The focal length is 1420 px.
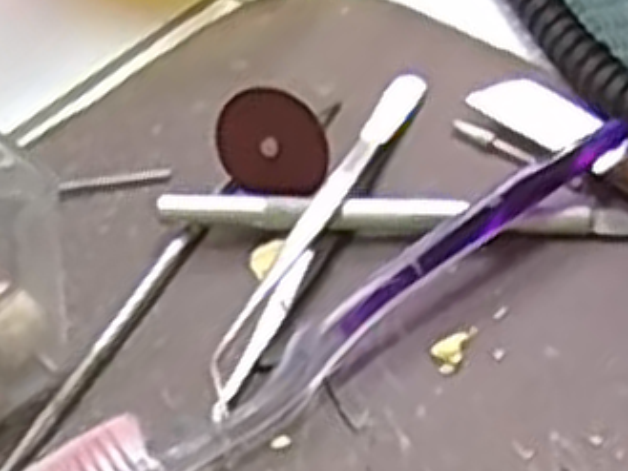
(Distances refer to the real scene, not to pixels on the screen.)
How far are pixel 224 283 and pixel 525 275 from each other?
0.08 meters

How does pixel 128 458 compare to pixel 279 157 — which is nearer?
pixel 128 458

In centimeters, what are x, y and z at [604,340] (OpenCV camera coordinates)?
(7.3, 2.7, 35.4)

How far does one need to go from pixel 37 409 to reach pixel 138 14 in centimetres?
16.6

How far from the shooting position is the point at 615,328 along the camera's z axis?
356 millimetres

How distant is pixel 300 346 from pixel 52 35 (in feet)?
0.56

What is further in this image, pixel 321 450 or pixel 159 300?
pixel 159 300

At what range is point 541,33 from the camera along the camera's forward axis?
43.4cm

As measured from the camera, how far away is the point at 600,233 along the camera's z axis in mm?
376

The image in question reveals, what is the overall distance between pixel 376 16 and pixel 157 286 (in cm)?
12.6

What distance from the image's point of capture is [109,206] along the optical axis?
1.307 ft

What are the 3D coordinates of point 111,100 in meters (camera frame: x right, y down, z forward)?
(-0.060, -0.041, 0.433)

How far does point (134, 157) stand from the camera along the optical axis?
413mm

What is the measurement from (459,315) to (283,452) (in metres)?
0.06

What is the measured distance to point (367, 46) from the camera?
0.44 meters

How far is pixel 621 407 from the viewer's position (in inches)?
13.29

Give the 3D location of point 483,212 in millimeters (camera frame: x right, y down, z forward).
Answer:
(44, -6, 365)

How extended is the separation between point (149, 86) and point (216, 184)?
56 millimetres

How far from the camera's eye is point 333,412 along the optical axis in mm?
341

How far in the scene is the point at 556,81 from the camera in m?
0.42
